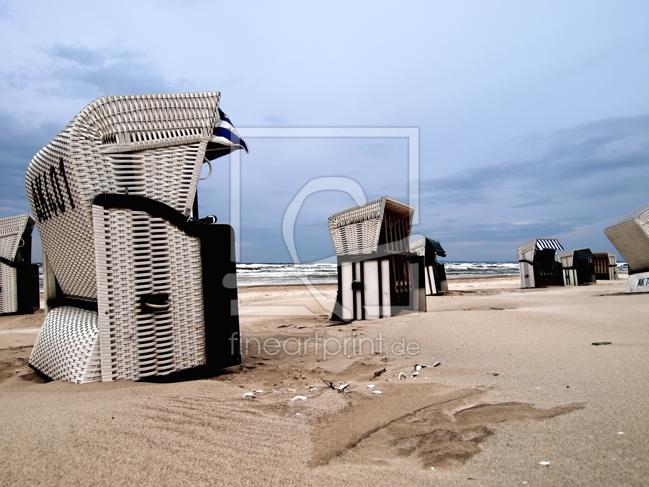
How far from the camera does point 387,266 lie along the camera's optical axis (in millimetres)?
6355

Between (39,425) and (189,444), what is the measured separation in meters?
0.73

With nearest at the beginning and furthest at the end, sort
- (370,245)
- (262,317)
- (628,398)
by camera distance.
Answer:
(628,398), (370,245), (262,317)

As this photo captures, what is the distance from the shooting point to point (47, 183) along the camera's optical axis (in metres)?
3.00

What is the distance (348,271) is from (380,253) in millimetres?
630

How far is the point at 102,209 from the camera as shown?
2.60m

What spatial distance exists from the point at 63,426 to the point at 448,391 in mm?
2026

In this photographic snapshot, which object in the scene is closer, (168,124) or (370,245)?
(168,124)

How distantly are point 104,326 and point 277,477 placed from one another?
5.95ft

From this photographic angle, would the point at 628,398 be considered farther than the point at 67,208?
No

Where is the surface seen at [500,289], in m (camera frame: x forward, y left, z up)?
(15.34, -7.06, -1.86)

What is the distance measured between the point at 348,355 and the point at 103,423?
2451mm

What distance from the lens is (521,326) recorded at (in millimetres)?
4180

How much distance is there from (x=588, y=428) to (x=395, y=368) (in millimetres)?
1731

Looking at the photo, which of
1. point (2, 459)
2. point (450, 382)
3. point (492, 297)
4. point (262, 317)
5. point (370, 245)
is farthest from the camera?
point (492, 297)

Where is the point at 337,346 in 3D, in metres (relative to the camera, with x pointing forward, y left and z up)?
(4.34, -0.15, -1.17)

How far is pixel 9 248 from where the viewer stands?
880 cm

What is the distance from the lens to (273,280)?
27.8m

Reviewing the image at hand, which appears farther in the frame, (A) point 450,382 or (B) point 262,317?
(B) point 262,317

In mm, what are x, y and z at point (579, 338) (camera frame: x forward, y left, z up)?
(3400, -2273, -849)

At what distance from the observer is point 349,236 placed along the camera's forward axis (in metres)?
6.74

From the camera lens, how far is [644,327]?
353 cm

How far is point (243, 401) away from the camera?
7.55 ft
